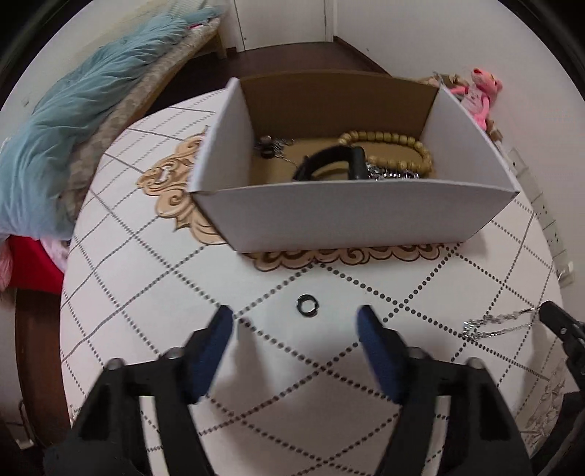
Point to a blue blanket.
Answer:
(59, 121)

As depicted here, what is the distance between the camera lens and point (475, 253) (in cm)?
13.6

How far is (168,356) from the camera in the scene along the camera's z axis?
0.070m

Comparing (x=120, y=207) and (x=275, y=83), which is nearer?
(x=275, y=83)

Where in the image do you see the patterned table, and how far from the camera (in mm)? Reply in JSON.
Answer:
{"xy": [146, 278], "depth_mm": 147}

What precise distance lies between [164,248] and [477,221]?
227 millimetres

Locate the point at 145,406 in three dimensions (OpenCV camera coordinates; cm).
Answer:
(-10.9, 11.6, 10.6)

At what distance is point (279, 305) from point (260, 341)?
0.025 meters

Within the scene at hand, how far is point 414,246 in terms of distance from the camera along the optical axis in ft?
0.467

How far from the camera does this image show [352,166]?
13.4cm

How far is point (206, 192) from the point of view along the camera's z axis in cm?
8.7

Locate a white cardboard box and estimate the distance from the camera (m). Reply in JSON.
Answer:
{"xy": [351, 216], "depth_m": 0.105}

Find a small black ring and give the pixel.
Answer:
[308,305]

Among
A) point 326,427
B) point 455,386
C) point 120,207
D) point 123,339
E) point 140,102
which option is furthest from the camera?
point 140,102

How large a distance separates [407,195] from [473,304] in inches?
4.23

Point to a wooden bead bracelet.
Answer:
(388,141)

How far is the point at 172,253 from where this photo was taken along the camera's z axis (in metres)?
0.154

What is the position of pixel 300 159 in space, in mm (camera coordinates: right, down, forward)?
(5, -75, 179)

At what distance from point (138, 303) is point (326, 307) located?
0.458 ft

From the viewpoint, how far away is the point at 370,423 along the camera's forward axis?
0.325 ft

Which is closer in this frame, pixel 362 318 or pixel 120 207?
pixel 362 318

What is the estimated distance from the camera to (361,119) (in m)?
0.169
